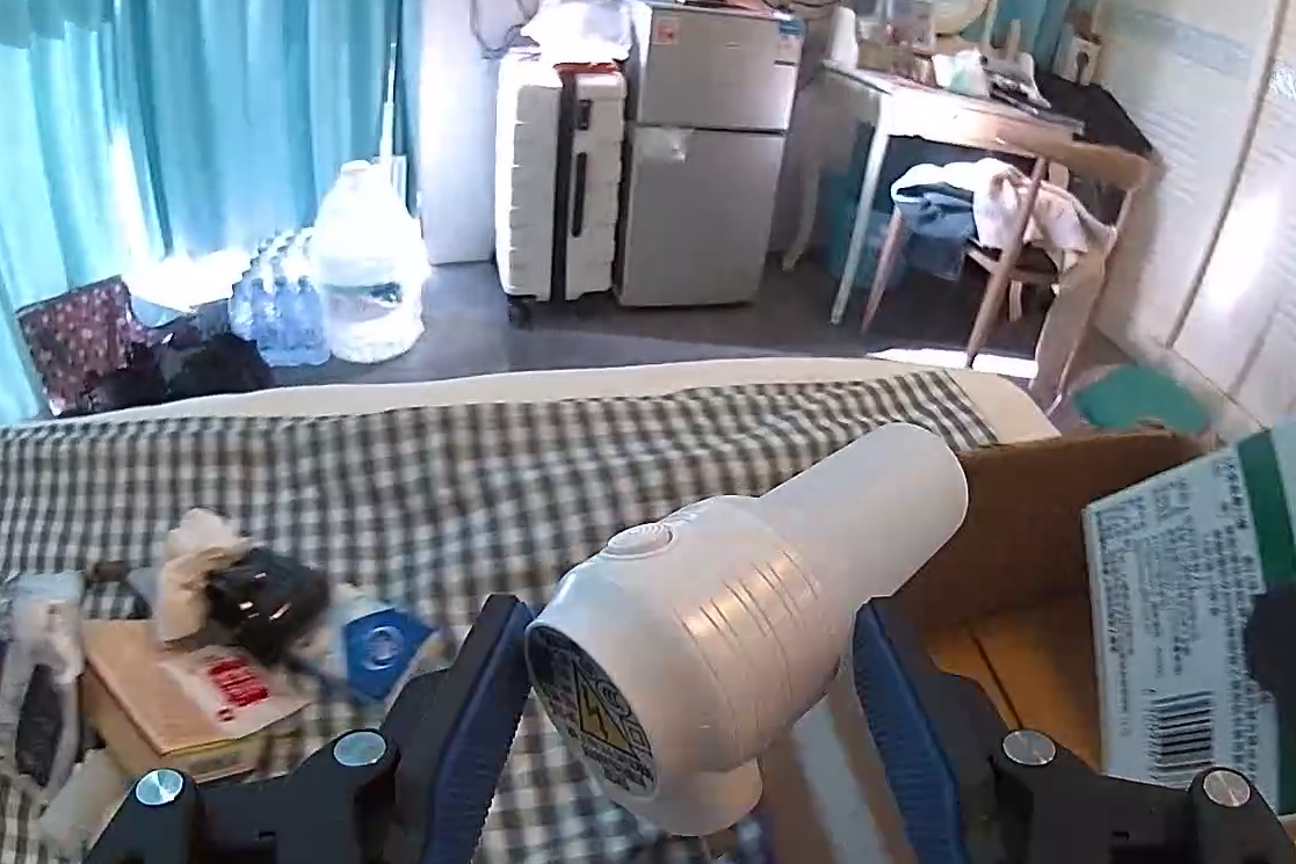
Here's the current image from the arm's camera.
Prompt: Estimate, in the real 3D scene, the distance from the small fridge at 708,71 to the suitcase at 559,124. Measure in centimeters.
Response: around 37.1 cm

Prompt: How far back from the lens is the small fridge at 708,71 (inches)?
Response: around 60.3 in

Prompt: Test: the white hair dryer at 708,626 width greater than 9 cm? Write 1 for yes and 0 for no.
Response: 0

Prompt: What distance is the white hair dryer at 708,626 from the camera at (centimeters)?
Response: around 9.8 cm

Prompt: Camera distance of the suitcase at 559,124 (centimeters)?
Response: around 149.9 cm

